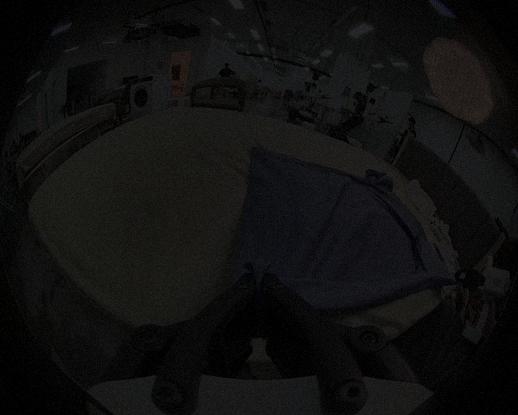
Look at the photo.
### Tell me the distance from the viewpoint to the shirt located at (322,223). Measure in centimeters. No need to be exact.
27

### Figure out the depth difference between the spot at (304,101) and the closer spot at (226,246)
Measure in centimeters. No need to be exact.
310

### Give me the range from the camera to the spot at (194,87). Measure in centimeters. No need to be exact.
121

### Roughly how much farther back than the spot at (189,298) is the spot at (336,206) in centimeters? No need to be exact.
18

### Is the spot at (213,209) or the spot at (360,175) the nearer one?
spot at (213,209)

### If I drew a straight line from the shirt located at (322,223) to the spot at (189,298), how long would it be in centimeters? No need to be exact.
24

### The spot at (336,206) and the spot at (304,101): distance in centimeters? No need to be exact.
422

